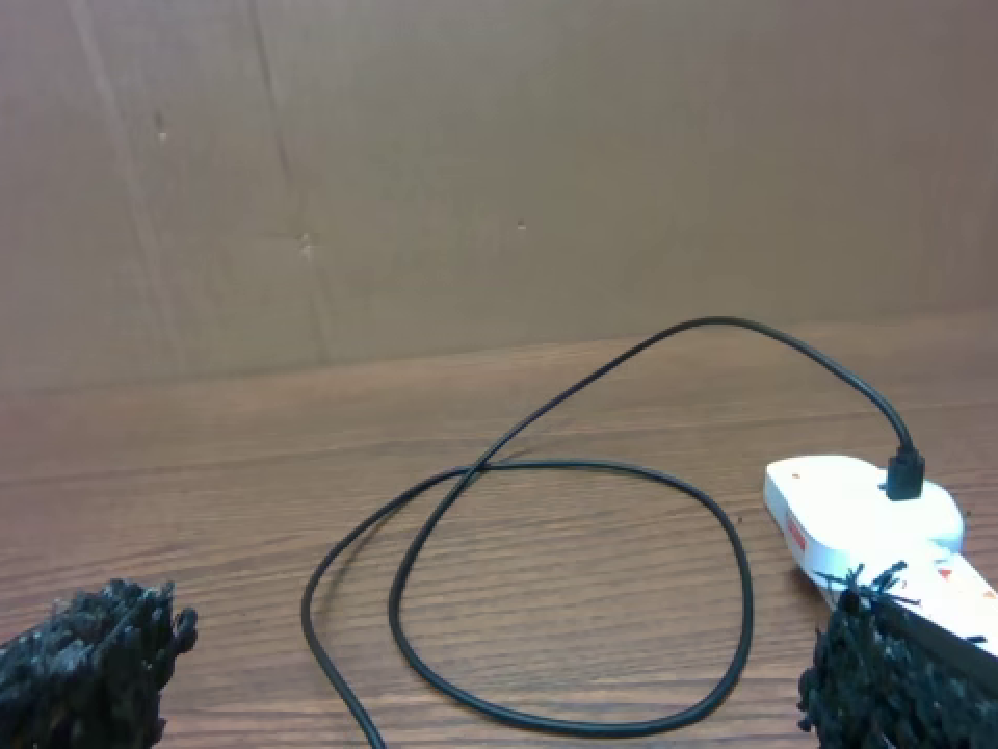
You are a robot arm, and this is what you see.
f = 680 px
The socket @ 865,512 has a depth from the camera of 29.9 centimetres.
The arm's lateral step to align the jaws with the socket @ 865,512 is 16.0 centimetres to the right.
